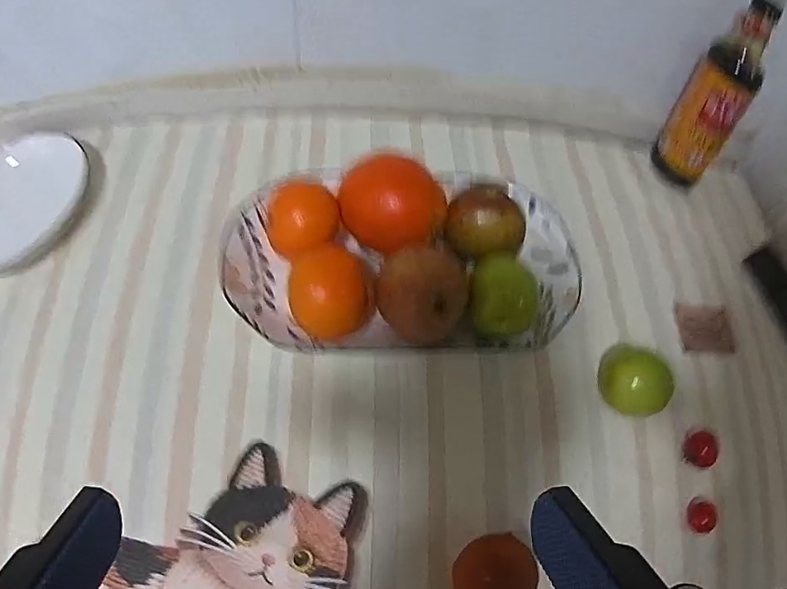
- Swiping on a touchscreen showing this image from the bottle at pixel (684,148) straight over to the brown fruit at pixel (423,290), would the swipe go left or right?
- Left.
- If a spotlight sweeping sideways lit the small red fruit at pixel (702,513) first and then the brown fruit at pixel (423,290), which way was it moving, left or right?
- Left.
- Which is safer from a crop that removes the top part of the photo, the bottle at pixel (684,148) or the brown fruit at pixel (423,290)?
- The brown fruit.
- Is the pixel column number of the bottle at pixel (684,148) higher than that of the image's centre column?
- Yes.
